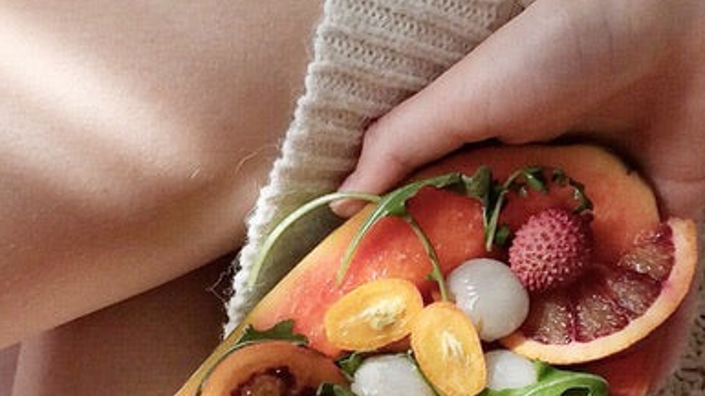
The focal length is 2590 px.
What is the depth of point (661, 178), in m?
0.997
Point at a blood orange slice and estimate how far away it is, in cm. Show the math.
Position in the image: (614, 297)
Edges: (526, 354), (698, 239)
Span in the image = √((698 - 526)² + (354 - 239)²) = 207 px
Physical span ≈ 7.9 cm
Depth = focal length × physical span / span in the image = 2590 × 7.9 / 207 = 98.8 cm
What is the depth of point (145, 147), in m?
0.972
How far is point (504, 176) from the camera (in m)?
0.995
